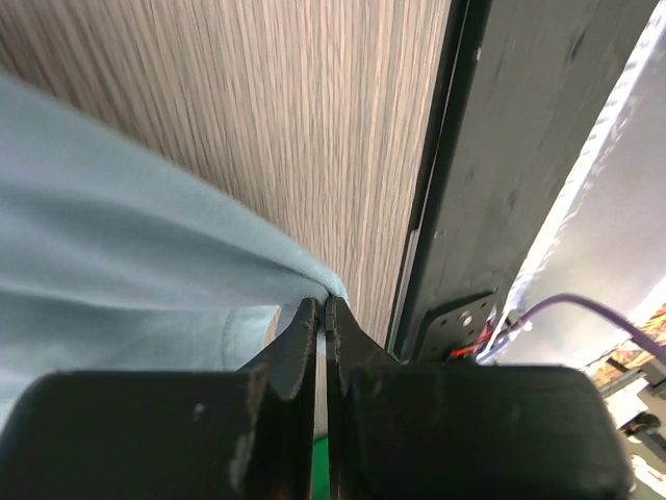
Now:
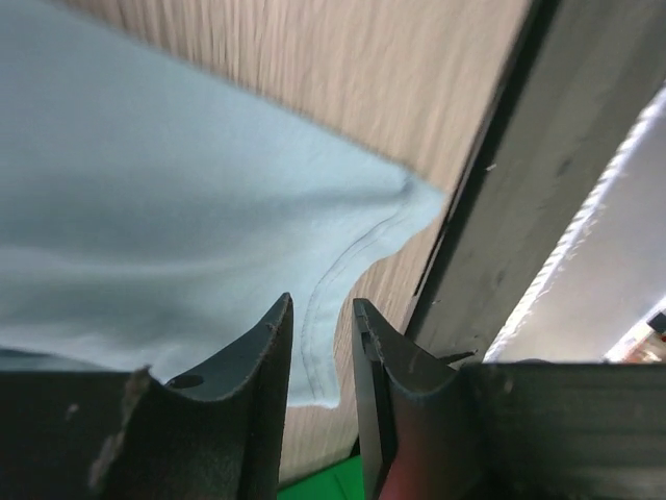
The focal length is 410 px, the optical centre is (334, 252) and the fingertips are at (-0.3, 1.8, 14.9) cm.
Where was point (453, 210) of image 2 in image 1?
[444, 116]
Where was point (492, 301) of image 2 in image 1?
[507, 230]
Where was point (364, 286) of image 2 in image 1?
[344, 218]
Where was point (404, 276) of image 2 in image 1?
[391, 203]
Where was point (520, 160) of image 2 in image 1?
[517, 41]
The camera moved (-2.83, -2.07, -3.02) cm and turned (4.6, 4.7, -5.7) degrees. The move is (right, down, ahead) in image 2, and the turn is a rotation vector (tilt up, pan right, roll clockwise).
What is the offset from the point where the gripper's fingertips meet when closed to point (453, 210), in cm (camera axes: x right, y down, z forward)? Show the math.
Match in image 1: (444, 116)
Lens distortion: small
With the camera's turn undone = (444, 116) rotated by (-4.6, -4.7, 5.7) degrees = (417, 163)
Parallax in y = 163 - 210 = -47 px
Pixels from centre = 163 - 252 = -89 px
Depth = (focal length * move down - pixels from centre * move ahead) / parallax = (410 * (-2.07) - (-89) * (-3.02)) / (-47) = (-848.7 - 268.78) / (-47) = -1117.48 / (-47) = 23.8 cm
Right of the camera = (x - centre x) * depth / focal length = (453 - 334) * 23.8 / 410 = 6.9 cm
Down from the camera = (y - centre y) * depth / focal length = (210 - 252) * 23.8 / 410 = -2.4 cm
From the fingertips = (right, down, depth) - fingertips = (6.9, -2.4, 23.8) - (-0.3, 1.8, 14.9) = (7.2, -4.2, 8.9) cm
If I closed now, would that point be between the fingertips? no
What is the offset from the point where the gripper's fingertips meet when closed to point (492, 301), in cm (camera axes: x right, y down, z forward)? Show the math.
Match in image 1: (507, 230)
Lens distortion: small
With the camera's turn undone = (507, 230) rotated by (-4.6, -4.7, 5.7) degrees = (468, 278)
Parallax in x = 468 - 492 = -24 px
Pixels from centre = 468 - 334 = 134 px
Depth = (focal length * move right - pixels from centre * move ahead) / parallax = (410 * (-2.83) - 134 * (-3.02)) / (-24) = (-1160.3 - (-404.68)) / (-24) = -755.62 / (-24) = 31.5 cm
Right of the camera ≈ 12.3 cm
Down from the camera ≈ 3.8 cm
From the fingertips = (right, down, depth) - fingertips = (12.3, 3.8, 31.5) - (-0.3, 1.8, 14.9) = (12.6, 2.0, 16.6) cm
If I closed now, would that point be between the fingertips? no
